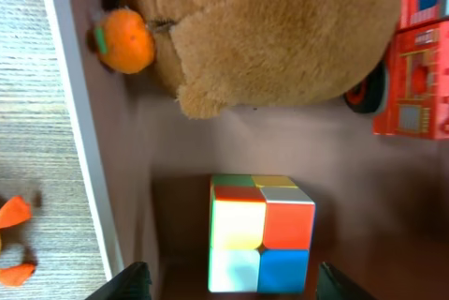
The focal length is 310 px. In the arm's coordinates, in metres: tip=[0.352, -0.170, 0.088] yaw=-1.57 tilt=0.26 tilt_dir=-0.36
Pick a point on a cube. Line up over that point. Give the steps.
Cube: pixel (263, 209)
Spot straight below the gripper: (223, 217)
Offset right in the image ≈ 0.018 m
Offset up in the image ≈ 0.003 m
Image right, in the arm's axes = (cos(yaw), sin(yaw)) = (cos(-1.57), sin(-1.57)) = (0.001, -1.000)
Image up, in the arm's axes = (-sin(yaw), cos(yaw)) = (1.000, 0.001)
Move = offset right × image right + offset up × image up = 0.018 × (0.001, -1.000) + 0.003 × (1.000, 0.001) = (0.003, -0.018) m
New position = tip + move = (0.352, -0.170) + (0.003, -0.018) = (0.355, -0.188) m
Length of the move = √(0.003² + (-0.018)²) = 0.018 m
Lined up before the move (within 0.02 m)? 0.018 < 0.02, so yes
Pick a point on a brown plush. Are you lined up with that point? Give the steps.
Brown plush: pixel (252, 52)
Spot straight below the gripper: (223, 217)
Offset right in the image ≈ 0.008 m
Offset up in the image ≈ 0.070 m
Image right, in the arm's axes = (cos(yaw), sin(yaw)) = (cos(-1.57), sin(-1.57)) = (0.001, -1.000)
Image up, in the arm's axes = (-sin(yaw), cos(yaw)) = (1.000, 0.001)
Move = offset right × image right + offset up × image up = 0.008 × (0.001, -1.000) + 0.070 × (1.000, 0.001) = (0.070, -0.008) m
New position = tip + move = (0.352, -0.170) + (0.070, -0.008) = (0.422, -0.178) m
Length of the move = √(0.070² + (-0.008)²) = 0.070 m
Lined up (within 0.02 m)? 0.070 ≥ 0.02, so no
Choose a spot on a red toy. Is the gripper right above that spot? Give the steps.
Red toy: pixel (447, 88)
Spot straight below the gripper: (223, 217)
Offset right in the image ≈ 0.090 m
Offset up in the image ≈ 0.059 m
Image right, in the arm's axes = (cos(yaw), sin(yaw)) = (cos(-1.57), sin(-1.57)) = (0.001, -1.000)
Image up, in the arm's axes = (-sin(yaw), cos(yaw)) = (1.000, 0.001)
Move = offset right × image right + offset up × image up = 0.090 × (0.001, -1.000) + 0.059 × (1.000, 0.001) = (0.059, -0.090) m
New position = tip + move = (0.352, -0.170) + (0.059, -0.090) = (0.411, -0.260) m
Length of the move = √(0.059² + (-0.090)²) = 0.108 m
Lined up (within 0.02 m)? 0.108 ≥ 0.02, so no
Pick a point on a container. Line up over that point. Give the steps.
Container: pixel (425, 229)
Spot straight below the gripper: (223, 217)
Offset right in the image ≈ 0.143 m
Offset up in the image ≈ -0.032 m
Image right, in the arm's axes = (cos(yaw), sin(yaw)) = (cos(-1.57), sin(-1.57)) = (0.001, -1.000)
Image up, in the arm's axes = (-sin(yaw), cos(yaw)) = (1.000, 0.001)
Move = offset right × image right + offset up × image up = 0.143 × (0.001, -1.000) + (-0.032) × (1.000, 0.001) = (-0.032, -0.143) m
New position = tip + move = (0.352, -0.170) + (-0.032, -0.143) = (0.320, -0.313) m
Length of the move = √((-0.032)² + (-0.143)²) = 0.147 m
Lined up before the move (within 0.02 m)? 0.147 ≥ 0.02, so no
